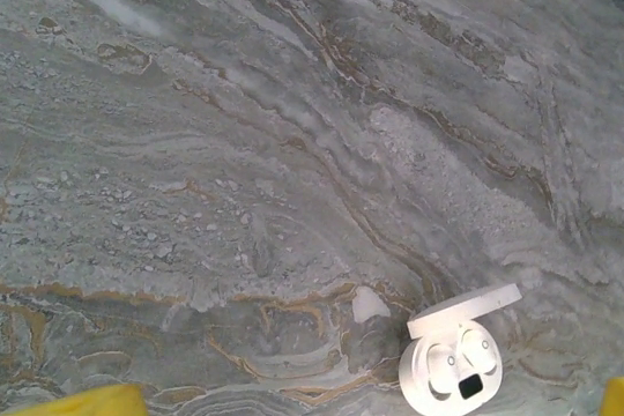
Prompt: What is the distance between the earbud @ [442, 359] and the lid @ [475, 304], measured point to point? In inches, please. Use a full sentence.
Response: The real-world distance between the earbud @ [442, 359] and the lid @ [475, 304] is approximately 1.3 inches.

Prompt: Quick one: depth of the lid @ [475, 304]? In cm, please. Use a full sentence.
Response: The lid @ [475, 304] is at a depth of 18.9 centimeters.

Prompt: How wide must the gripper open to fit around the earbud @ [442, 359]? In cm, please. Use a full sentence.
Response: Width-wise, the earbud @ [442, 359] comes in at 1.3 centimeters.

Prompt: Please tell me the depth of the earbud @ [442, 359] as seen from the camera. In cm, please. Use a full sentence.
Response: The depth of the earbud @ [442, 359] is 20.6 centimeters.

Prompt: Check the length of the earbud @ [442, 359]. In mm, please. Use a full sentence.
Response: Tip to tip, the earbud @ [442, 359] measures about 22 millimeters.

